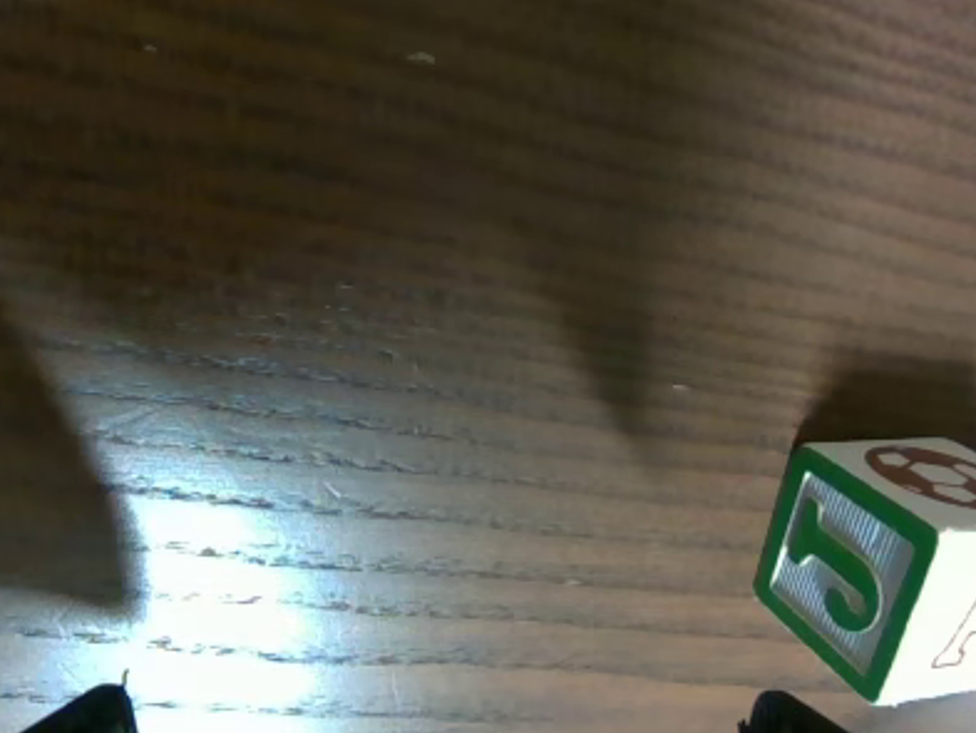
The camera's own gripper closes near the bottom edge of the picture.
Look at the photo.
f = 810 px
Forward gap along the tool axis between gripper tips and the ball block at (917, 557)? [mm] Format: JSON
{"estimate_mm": 7}
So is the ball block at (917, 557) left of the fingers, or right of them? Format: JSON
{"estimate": "right"}
